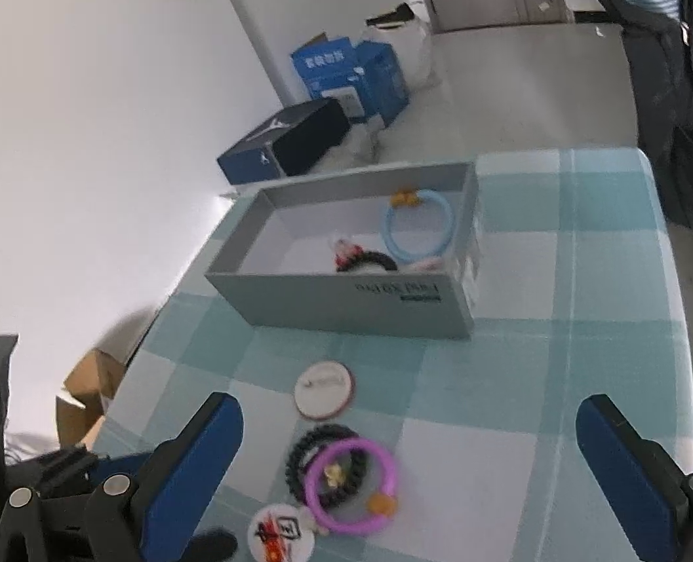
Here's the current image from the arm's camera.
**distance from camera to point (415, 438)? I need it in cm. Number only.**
21

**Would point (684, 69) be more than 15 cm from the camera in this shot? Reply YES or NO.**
YES

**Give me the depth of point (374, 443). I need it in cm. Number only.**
20

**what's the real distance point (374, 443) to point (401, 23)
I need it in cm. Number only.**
157

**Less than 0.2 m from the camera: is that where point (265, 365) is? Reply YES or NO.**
NO

